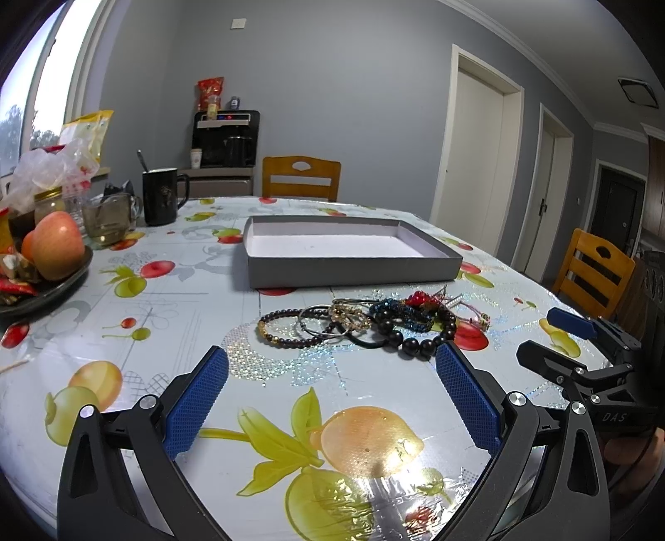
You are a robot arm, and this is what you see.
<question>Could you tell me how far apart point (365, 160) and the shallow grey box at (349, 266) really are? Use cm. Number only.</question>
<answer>145.6</answer>
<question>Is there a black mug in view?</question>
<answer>Yes</answer>
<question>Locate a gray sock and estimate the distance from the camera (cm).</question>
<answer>No gray sock visible</answer>
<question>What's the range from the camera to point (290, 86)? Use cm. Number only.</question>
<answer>120.9</answer>
